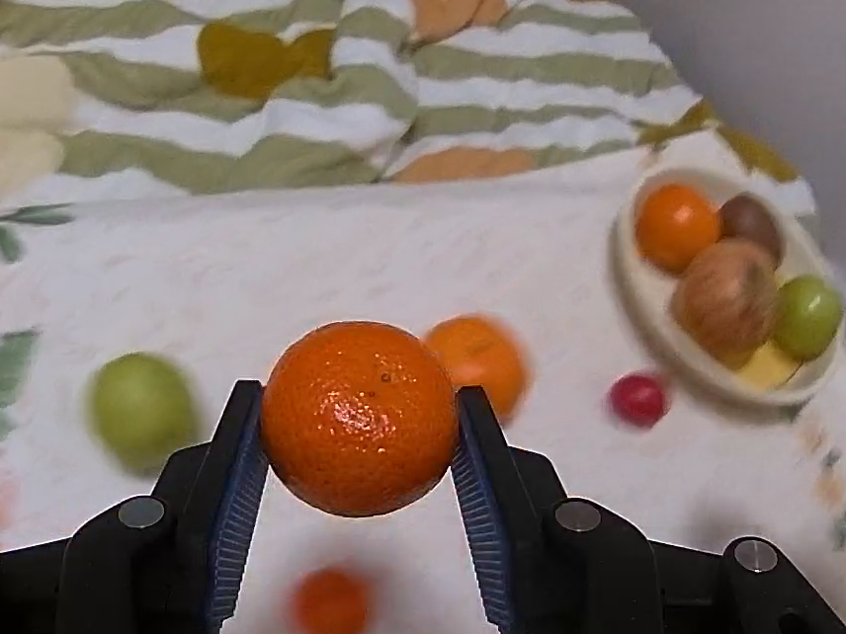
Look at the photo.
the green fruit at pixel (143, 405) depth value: 23.7 centimeters
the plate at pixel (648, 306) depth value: 33.1 centimeters
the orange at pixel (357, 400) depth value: 9.7 centimeters
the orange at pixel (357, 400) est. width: 3.4 centimeters
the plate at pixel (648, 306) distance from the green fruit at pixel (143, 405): 27.8 centimeters
